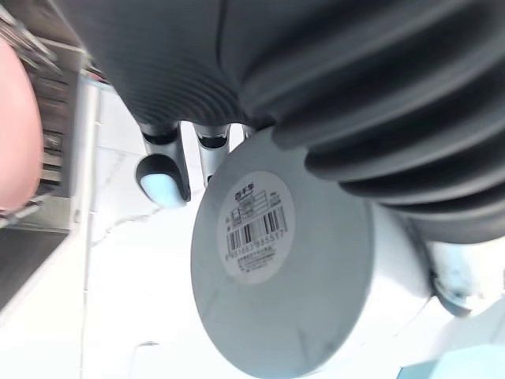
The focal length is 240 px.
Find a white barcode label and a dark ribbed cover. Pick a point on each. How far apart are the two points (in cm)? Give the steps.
White barcode label: at (256, 225), depth ≈ 9.4 cm
Dark ribbed cover: at (355, 95), depth ≈ 4.8 cm
Difference across the image ≈ 3.7 cm
Depth difference = 9.4 - 4.8 = 4.6 cm
Total distance = √(difference across the image² + depth difference²) = √(3.7² + 4.6²) = 5.9 cm
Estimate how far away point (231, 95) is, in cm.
7.3
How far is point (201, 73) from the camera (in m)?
0.06
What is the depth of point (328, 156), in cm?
6.2
